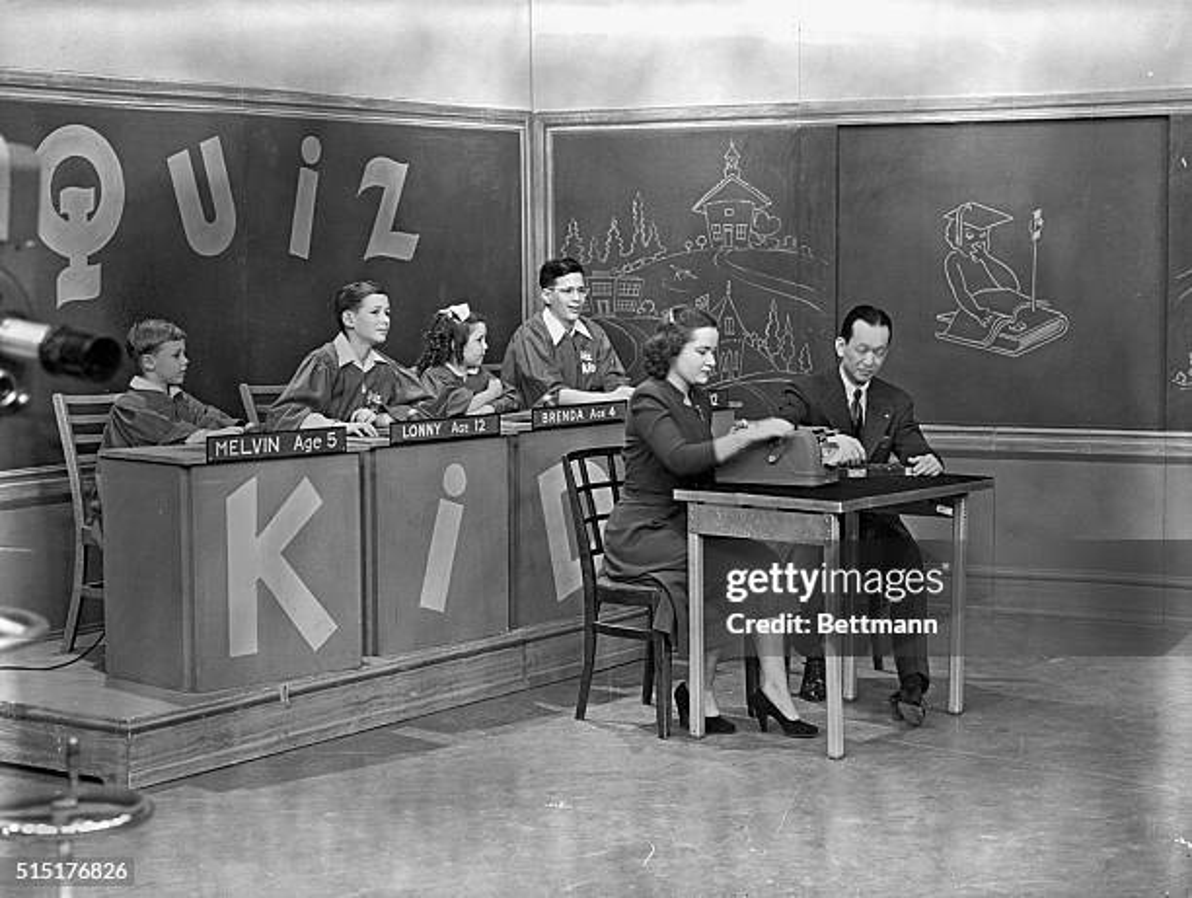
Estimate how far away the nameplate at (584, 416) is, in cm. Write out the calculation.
Opposite edges: (530, 419), (626, 412)
Physical size ~ 34.5 cm
Apparent size = sqrt((626 - 530)**2 + (419 - 412)**2) = 96 px
Focal length ~ 2010 px
Depth = focal length * physical size / apparent size = 2010 * 34.5 / 96 = 722.3 cm
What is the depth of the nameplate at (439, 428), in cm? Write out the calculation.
Opposite edges: (389, 434), (501, 424)
Physical size ~ 36.8 cm
Apparent size = sqrt((501 - 389)**2 + (434 - 424)**2) = 112 px
Depth = focal length * physical size / apparent size = 2010 * 36.8 / 112 = 660.4 cm
